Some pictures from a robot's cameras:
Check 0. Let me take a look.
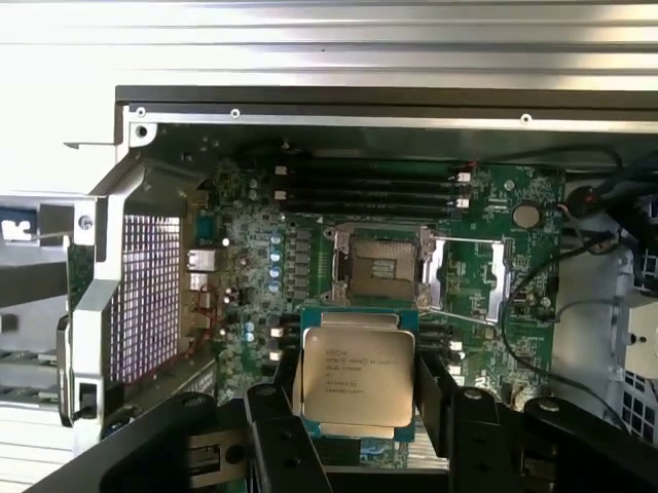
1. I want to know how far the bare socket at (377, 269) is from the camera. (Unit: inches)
13
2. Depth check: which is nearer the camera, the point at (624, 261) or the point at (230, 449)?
point at (230, 449)
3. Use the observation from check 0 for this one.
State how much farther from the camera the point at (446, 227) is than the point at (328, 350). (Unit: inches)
8
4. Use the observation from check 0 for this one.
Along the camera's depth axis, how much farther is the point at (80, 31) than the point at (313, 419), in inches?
10
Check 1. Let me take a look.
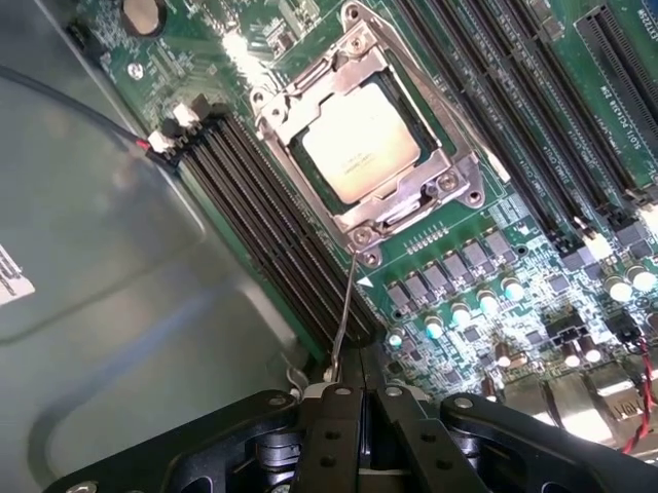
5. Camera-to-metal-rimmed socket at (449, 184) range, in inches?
7
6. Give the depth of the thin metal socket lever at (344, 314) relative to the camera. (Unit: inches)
8
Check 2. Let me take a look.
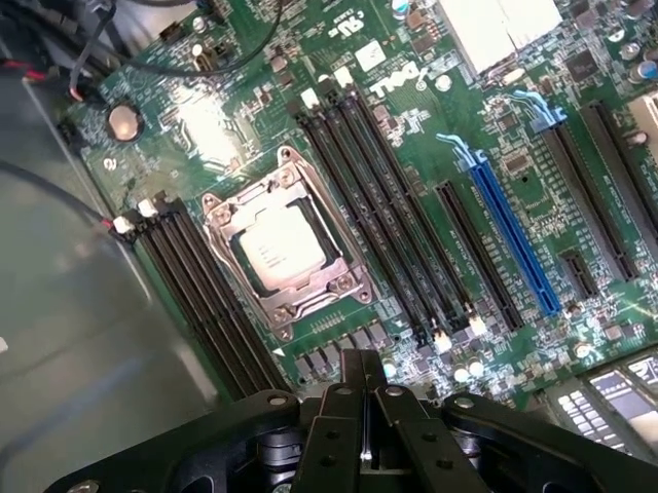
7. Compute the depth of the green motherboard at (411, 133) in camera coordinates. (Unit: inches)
9
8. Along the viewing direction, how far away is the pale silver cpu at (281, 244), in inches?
9
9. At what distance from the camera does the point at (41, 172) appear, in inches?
9
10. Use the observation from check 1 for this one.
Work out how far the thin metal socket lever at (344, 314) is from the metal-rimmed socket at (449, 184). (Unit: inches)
3
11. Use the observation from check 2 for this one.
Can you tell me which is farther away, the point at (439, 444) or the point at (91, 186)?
point at (91, 186)
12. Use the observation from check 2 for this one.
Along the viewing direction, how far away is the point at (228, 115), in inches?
9
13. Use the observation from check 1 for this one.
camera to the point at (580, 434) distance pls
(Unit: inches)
7
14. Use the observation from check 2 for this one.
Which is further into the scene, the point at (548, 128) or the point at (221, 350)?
point at (221, 350)
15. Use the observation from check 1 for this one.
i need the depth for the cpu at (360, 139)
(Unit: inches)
7
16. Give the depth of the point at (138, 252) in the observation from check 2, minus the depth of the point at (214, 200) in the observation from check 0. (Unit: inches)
-4
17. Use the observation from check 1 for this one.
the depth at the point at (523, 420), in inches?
4
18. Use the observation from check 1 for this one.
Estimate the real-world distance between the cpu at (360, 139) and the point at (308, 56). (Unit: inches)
2
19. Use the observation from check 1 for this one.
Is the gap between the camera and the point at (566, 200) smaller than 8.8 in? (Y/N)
Y
